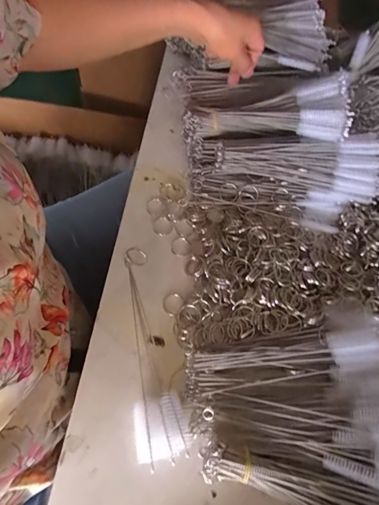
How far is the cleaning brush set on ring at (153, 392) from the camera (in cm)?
34.7
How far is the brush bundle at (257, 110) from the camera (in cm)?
45.0
